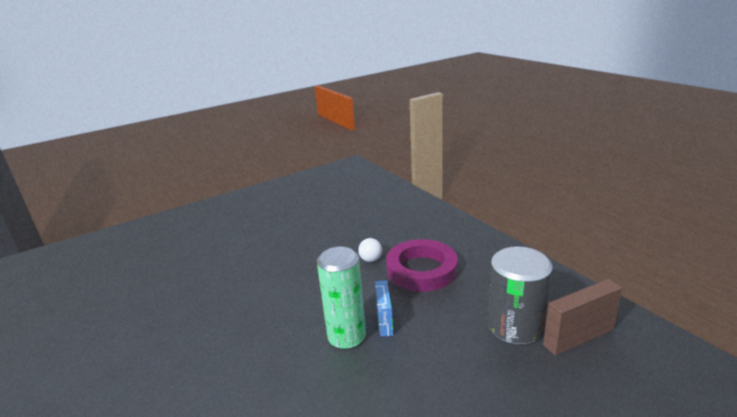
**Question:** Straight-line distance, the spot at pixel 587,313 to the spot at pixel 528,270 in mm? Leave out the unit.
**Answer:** 94

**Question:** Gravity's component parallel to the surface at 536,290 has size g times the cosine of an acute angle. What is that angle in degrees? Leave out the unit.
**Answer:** 0

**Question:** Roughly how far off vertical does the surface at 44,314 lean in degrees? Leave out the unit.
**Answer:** 90

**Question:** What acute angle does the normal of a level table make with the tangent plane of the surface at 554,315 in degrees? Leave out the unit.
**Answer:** 0

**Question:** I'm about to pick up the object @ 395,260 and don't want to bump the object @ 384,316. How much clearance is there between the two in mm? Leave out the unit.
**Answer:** 49

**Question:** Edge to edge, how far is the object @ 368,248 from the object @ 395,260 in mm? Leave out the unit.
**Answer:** 15

